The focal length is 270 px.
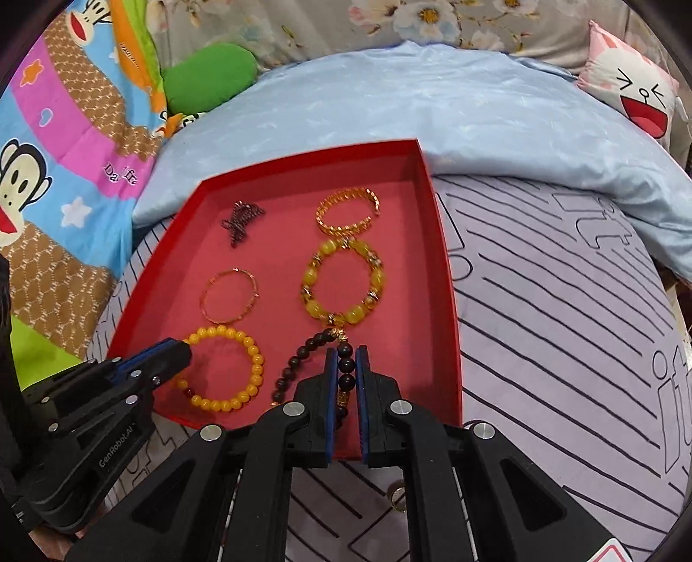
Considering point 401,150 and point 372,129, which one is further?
point 372,129

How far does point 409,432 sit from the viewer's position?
6.5 centimetres

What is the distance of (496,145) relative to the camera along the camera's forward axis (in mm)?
211

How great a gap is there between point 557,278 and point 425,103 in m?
0.293

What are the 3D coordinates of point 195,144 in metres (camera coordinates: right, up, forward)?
(-0.292, 0.281, 0.398)

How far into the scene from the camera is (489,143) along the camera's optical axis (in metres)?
0.213

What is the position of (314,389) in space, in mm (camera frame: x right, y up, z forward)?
(-11, -34, 88)

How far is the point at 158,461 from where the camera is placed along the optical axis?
135 mm

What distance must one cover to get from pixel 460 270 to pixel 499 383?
8.3 centimetres

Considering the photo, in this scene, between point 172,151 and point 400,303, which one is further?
point 172,151

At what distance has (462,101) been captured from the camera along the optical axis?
0.951ft

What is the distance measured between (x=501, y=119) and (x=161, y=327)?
1.475 feet

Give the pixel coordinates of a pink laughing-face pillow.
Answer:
(636, 90)

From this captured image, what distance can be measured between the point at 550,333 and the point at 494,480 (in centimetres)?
13.4

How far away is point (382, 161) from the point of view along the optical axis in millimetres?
229

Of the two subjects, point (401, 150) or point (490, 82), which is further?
point (490, 82)

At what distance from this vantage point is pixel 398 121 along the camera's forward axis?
0.267 metres

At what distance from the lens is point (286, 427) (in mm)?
66
